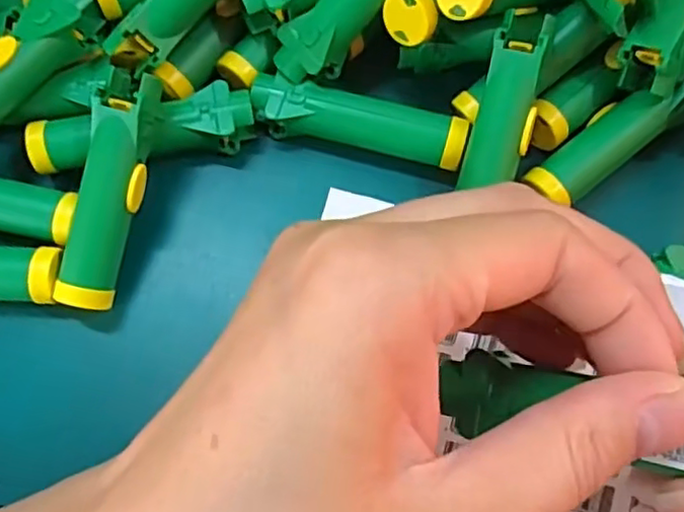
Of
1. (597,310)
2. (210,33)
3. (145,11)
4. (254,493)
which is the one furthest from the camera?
(210,33)

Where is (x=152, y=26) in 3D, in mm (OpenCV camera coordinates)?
(-66, -80, 226)

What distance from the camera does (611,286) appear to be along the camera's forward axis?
0.442ft

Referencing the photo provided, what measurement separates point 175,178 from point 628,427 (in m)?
0.190

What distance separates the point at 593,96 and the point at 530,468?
0.166m

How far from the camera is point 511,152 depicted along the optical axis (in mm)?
225

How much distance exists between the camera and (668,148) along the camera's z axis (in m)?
0.253

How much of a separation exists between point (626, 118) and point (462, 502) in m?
0.173

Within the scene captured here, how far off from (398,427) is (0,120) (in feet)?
0.617

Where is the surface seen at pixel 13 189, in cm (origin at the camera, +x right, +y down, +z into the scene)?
(-11.9, -2.4, 23.8)

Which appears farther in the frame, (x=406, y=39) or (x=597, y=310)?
(x=406, y=39)

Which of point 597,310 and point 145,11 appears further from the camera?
point 145,11

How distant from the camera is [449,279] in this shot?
0.116m

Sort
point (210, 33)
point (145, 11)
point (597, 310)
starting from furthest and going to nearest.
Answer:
1. point (210, 33)
2. point (145, 11)
3. point (597, 310)

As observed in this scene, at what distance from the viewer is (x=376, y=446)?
0.112m

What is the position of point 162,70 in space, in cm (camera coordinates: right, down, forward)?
(-6.7, -6.9, 24.2)

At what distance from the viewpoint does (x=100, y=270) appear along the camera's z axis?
224mm

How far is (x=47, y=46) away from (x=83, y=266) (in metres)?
0.079

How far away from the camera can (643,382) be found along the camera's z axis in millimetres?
131

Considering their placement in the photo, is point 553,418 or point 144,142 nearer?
point 553,418

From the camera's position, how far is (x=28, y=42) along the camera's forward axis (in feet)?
0.736

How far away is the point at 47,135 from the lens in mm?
233

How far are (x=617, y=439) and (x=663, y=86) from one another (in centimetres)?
14.7
